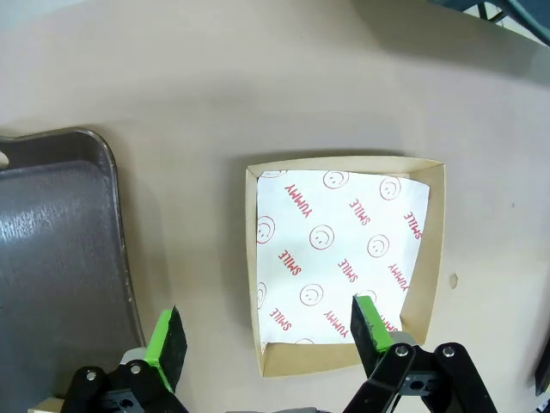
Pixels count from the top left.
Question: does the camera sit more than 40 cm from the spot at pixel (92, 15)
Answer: Nope

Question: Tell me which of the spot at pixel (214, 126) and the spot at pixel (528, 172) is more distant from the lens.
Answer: Given the spot at pixel (214, 126) and the spot at pixel (528, 172), the farther one from the lens is the spot at pixel (528, 172).

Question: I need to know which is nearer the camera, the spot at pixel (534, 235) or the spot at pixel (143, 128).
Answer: Looking at the spot at pixel (534, 235) and the spot at pixel (143, 128), the camera sits closer to the spot at pixel (143, 128).

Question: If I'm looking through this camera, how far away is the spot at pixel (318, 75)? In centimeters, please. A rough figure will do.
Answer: Relative to the camera, the spot at pixel (318, 75) sits at a depth of 19 cm.

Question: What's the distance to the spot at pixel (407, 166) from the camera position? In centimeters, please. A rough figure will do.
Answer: Looking through the camera, the spot at pixel (407, 166) is about 20 cm away.

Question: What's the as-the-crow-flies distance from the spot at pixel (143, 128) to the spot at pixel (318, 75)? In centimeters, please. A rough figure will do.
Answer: Measured point to point, the spot at pixel (143, 128) and the spot at pixel (318, 75) are 12 cm apart.

